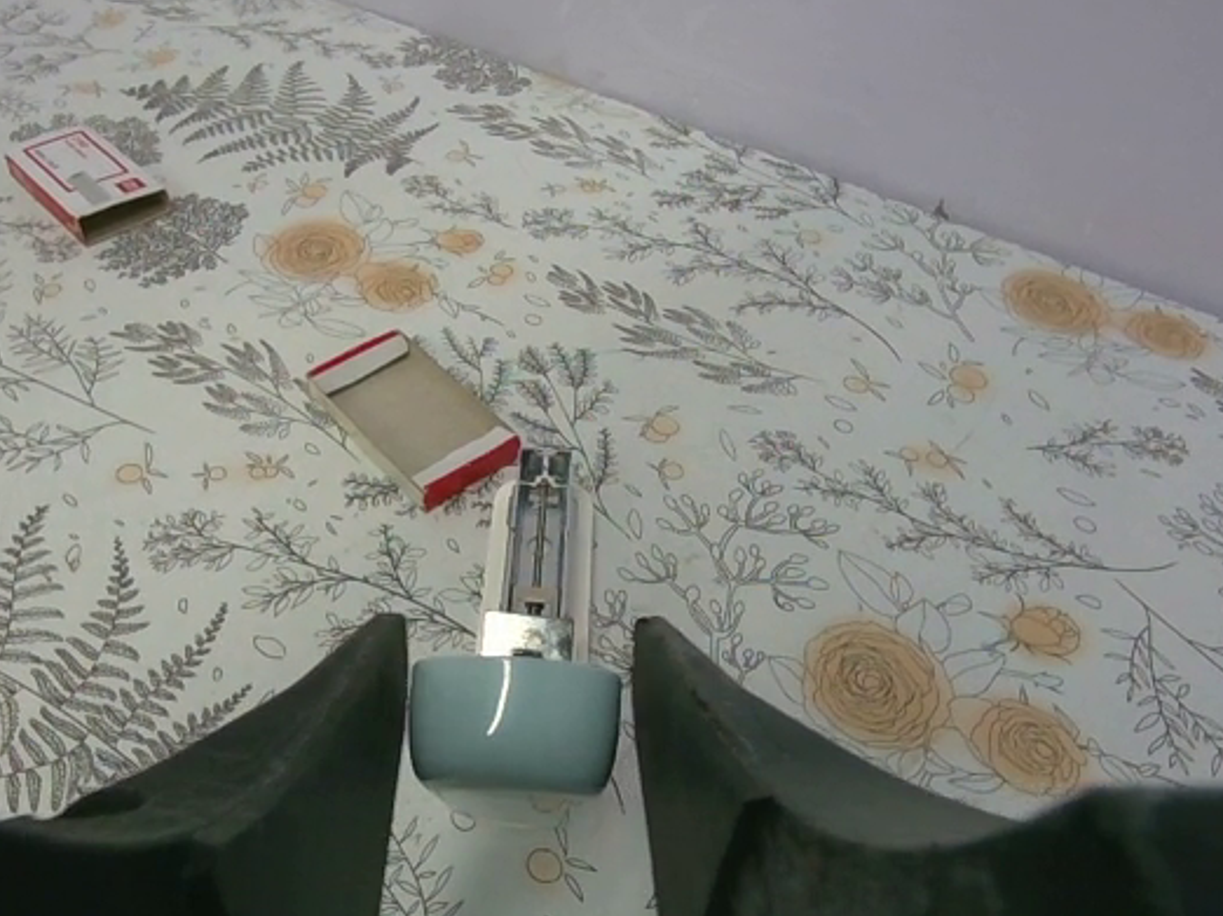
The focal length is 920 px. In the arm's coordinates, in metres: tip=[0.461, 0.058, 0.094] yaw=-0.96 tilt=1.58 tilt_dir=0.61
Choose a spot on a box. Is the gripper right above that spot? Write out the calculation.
Box: at (83, 181)
Going straight down, the gripper lands at: (517, 640)
Offset right in the picture ~ -0.178 m
Offset up in the picture ~ 0.262 m
Picture right, in the arm's axes = (cos(yaw), sin(yaw)) = (cos(-0.96), sin(-0.96)) = (0.574, -0.819)
Picture up, in the arm's axes = (-sin(yaw), cos(yaw)) = (0.819, 0.574)
Move = offset right * picture right + offset up * picture up = -0.178 * (0.574, -0.819) + 0.262 * (0.819, 0.574) = (0.112, 0.296) m
Goal = tip + move = (0.461, 0.058) + (0.112, 0.296) = (0.573, 0.354) m
Length of the move = sqrt(0.112**2 + 0.296**2) = 0.316 m
Lined up (within 0.02 m)? 0.316 >= 0.02, so no
